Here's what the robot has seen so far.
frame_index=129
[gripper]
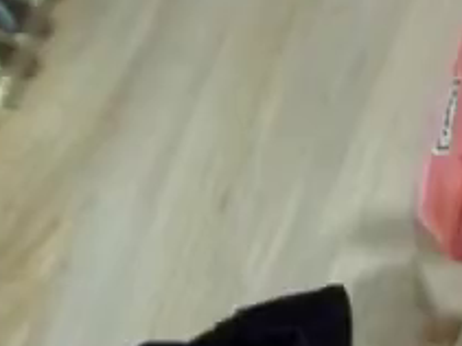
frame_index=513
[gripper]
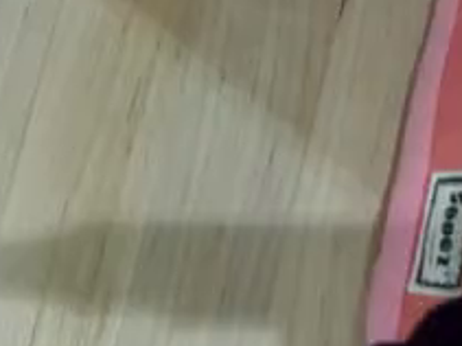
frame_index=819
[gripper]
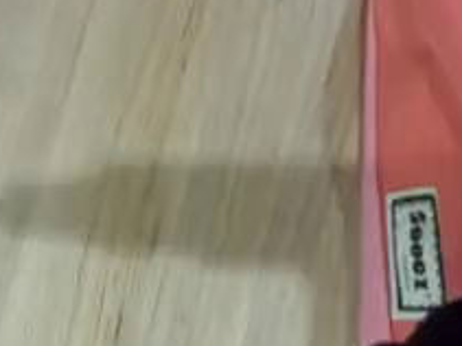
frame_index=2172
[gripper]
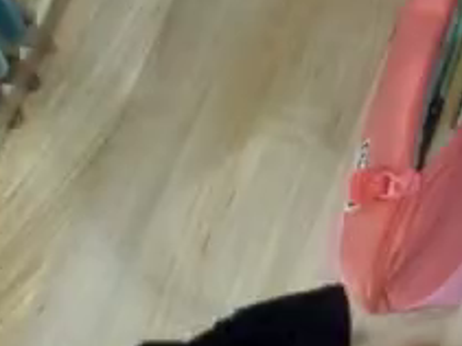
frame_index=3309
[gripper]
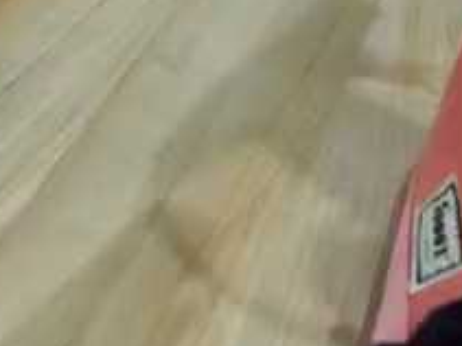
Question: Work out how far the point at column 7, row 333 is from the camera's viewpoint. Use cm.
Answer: 25.9 cm

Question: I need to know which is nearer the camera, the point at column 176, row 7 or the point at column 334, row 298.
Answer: the point at column 334, row 298

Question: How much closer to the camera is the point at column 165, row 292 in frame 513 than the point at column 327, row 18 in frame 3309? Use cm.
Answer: 13.5 cm

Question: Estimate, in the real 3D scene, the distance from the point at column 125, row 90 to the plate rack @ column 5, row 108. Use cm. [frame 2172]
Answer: 7.2 cm

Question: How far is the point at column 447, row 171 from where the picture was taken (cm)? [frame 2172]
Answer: 35.3 cm

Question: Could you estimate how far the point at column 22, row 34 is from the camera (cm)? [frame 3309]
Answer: 38.0 cm

